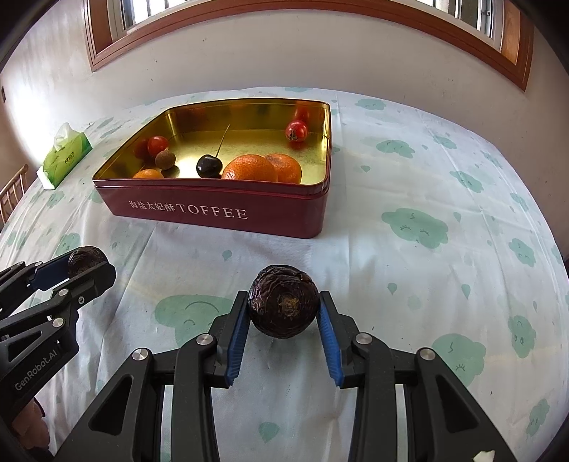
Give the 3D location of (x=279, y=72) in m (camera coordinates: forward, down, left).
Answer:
(0.489, -0.435, 0.013)

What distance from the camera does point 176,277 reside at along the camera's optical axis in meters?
0.149

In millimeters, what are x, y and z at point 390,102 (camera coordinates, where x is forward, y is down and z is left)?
(380, -282, -231)

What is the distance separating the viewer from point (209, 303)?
0.137 meters

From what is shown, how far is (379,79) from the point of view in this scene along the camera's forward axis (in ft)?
1.456

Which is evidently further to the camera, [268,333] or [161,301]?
[161,301]

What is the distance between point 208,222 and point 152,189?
0.055 m

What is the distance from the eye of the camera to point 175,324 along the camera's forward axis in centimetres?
12.7

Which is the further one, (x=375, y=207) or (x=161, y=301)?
(x=375, y=207)

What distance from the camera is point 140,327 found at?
12.3cm

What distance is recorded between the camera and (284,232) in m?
0.167

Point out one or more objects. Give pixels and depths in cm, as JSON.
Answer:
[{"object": "cloud-printed cloth", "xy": [409, 266], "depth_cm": 15.0}]

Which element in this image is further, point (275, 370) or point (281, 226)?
point (281, 226)

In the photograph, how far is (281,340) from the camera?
0.122 m

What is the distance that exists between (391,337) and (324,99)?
42.0 cm

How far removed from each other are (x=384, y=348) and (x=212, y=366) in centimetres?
6.3

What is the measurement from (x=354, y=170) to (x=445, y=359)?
7.87 inches

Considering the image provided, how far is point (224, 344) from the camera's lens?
0.072 metres
